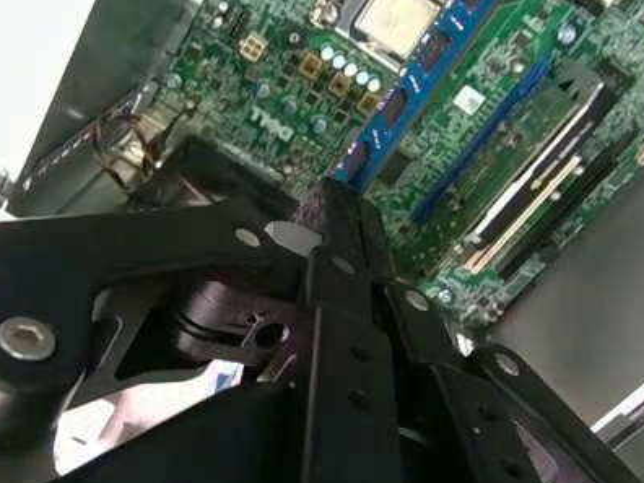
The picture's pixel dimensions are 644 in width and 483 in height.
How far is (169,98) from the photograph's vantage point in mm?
358

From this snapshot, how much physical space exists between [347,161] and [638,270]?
21.0 cm

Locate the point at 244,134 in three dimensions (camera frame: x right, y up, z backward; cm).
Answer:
(-4.4, 6.0, -36.5)

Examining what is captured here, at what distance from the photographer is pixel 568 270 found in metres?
0.369

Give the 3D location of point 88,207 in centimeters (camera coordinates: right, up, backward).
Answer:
(-10.4, 1.5, -28.4)

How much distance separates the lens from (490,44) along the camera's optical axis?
334 millimetres

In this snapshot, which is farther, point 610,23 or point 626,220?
point 626,220

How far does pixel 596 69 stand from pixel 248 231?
0.912 feet

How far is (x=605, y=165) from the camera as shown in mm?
352

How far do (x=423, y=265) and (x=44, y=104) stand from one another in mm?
189

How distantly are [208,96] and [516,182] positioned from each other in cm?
17.1

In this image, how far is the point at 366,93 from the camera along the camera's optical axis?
0.344 metres

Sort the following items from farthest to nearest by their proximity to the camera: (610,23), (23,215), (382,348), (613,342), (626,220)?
(626,220), (610,23), (613,342), (23,215), (382,348)

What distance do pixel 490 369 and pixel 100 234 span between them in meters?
0.071

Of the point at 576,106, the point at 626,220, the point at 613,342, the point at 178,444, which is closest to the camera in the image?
the point at 178,444

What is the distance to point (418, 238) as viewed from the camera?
0.349m

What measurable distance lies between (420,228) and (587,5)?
0.133 m

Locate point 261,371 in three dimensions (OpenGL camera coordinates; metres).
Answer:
(-0.011, -0.023, -0.115)

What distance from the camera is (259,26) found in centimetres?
33.8

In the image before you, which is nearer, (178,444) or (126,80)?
(178,444)

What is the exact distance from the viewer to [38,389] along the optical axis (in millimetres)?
66

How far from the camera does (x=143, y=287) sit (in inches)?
3.66
